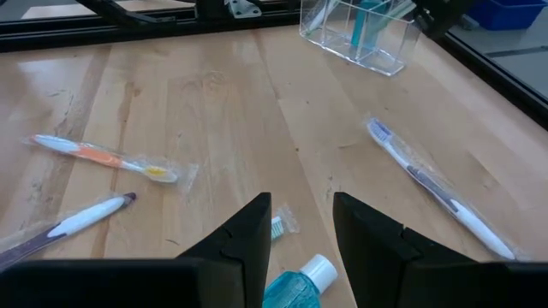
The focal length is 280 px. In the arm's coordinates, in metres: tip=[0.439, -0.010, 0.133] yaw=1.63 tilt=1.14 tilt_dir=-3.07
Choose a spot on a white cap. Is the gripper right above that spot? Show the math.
White cap: pixel (320, 272)
Spot straight below the gripper: (295, 298)
Gap right in the picture ≈ 0.019 m
Gap up in the picture ≈ 0.017 m
Picture right, in the arm's axes = (cos(yaw), sin(yaw)) = (cos(1.63), sin(1.63)) = (-0.059, 0.998)
Picture up, in the arm's axes = (-sin(yaw), cos(yaw)) = (-0.998, -0.059)
Move = gap right * picture right + gap up * picture up = 0.019 * (-0.059, 0.998) + 0.017 * (-0.998, -0.059) = (-0.018, 0.018) m
New position = tip + move = (0.439, -0.010) + (-0.018, 0.018) = (0.421, 0.008) m
Length of the move = sqrt((-0.018)^2 + 0.018^2) = 0.025 m
Lined up (within 0.02 m)? 0.025 >= 0.02, so no
